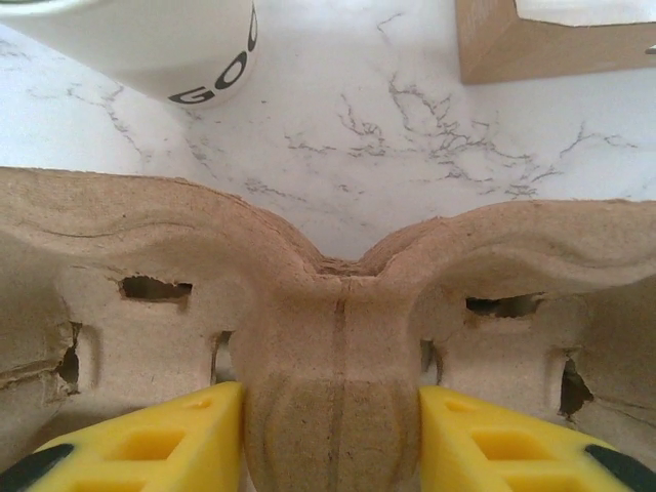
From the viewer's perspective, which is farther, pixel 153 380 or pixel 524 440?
pixel 153 380

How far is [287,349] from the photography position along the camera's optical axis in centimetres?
8.7

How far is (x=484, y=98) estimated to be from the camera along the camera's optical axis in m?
0.191

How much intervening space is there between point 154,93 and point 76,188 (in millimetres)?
99

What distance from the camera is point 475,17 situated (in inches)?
6.62

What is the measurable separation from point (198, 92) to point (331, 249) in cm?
9.1

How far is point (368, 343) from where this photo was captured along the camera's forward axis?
0.283 feet

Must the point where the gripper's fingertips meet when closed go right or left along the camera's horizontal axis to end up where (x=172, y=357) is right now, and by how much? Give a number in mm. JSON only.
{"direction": "left", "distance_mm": 41}

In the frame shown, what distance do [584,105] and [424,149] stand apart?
3.07 inches

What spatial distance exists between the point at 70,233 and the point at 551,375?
123 millimetres

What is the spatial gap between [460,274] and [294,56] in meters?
0.146

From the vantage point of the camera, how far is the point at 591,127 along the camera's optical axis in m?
0.190

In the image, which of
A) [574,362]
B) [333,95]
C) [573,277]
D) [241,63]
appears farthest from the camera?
[333,95]

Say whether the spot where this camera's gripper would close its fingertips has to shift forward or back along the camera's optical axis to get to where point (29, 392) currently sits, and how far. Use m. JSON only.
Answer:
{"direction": "forward", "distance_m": 0.018}

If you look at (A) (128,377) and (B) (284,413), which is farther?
(A) (128,377)

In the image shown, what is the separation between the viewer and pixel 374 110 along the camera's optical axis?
193 millimetres

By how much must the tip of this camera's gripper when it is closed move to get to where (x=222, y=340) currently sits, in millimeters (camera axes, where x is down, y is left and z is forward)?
(-11, 28, 13)

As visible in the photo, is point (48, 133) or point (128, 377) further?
point (48, 133)

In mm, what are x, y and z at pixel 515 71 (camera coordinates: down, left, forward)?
(-79, -83, 178)

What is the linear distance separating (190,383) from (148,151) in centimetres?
13.4

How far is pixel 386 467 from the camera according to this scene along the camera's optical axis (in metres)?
0.084

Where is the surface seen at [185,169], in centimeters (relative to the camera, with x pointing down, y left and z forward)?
(-3.9, 7.0, 19.7)

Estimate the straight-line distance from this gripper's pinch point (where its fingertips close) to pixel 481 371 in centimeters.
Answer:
4.2

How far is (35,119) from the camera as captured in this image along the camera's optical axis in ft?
0.649

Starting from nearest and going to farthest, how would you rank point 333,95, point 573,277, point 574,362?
point 573,277 → point 574,362 → point 333,95

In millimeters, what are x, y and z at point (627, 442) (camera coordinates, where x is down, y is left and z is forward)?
(53, -83, 111)

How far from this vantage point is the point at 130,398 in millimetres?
107
